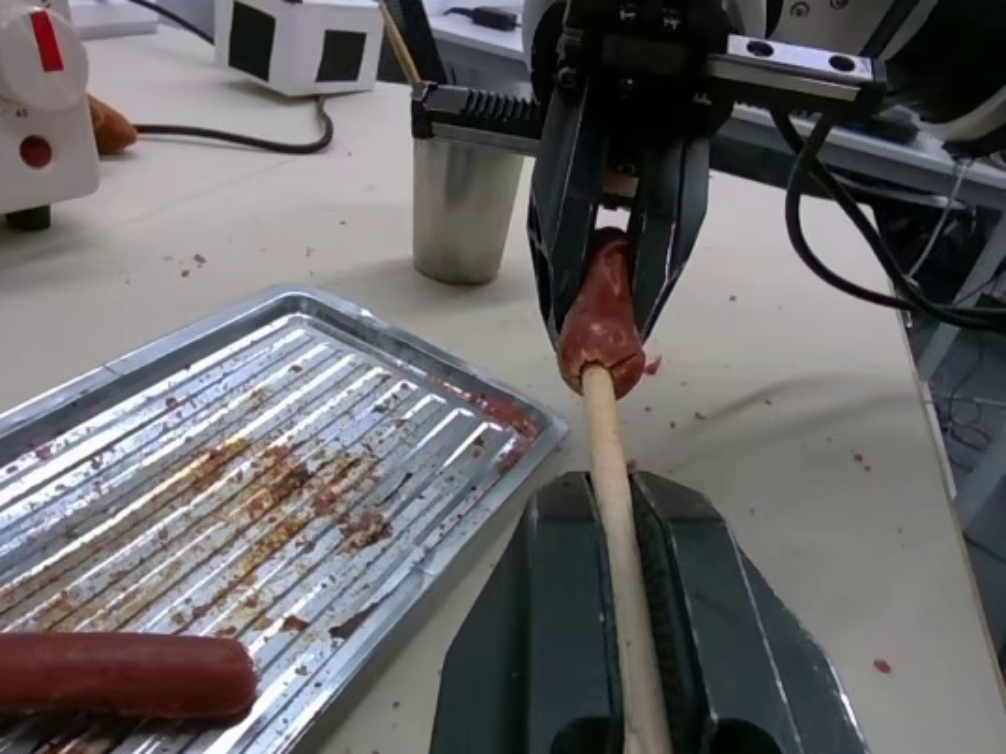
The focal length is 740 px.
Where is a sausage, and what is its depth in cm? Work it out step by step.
Location: (131, 674)
Edge pixels: (106, 711), (108, 633)
Size in pixels = sqrt((108 - 106)**2 + (711 - 633)**2) = 78 px
True size ~ 1.7 cm
Distance from the camera = focal length * true size / size in pixels = 740 * 1.7 / 78 = 16.1 cm
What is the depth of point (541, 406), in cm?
29.3
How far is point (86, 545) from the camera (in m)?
0.202
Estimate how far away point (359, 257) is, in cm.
39.7
